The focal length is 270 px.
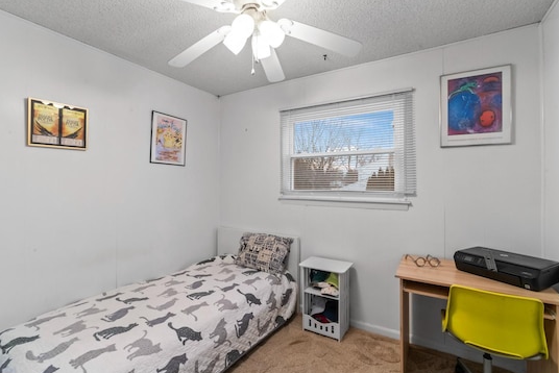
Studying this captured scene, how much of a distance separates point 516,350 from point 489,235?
0.83 m

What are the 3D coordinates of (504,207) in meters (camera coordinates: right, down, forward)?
(1.63, 0.15, 1.95)

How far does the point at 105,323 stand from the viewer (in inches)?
67.8

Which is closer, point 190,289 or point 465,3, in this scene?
point 465,3

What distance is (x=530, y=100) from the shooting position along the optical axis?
73.0 inches

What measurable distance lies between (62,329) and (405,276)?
6.94 ft

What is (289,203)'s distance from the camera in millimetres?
2886

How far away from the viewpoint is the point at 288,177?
293cm

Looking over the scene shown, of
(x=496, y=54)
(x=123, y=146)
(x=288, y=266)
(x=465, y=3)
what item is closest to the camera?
(x=465, y=3)

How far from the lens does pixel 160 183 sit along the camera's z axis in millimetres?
2740

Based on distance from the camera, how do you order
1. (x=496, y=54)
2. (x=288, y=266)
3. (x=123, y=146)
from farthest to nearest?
(x=288, y=266), (x=123, y=146), (x=496, y=54)

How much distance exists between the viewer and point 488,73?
1.96 meters

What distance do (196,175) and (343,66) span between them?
77.2 inches

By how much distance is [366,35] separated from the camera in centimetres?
199

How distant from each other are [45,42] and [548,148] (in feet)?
11.6

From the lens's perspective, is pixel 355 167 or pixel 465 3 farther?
pixel 355 167

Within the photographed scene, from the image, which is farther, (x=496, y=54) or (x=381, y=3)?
(x=496, y=54)

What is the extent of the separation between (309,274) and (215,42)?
2049mm

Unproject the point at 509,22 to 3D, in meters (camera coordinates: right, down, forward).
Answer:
(1.58, -1.13, 1.80)

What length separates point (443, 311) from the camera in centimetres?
190

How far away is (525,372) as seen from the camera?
191 cm

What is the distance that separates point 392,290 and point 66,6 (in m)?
3.15

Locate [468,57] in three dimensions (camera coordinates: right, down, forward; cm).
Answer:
(146, -100, 203)
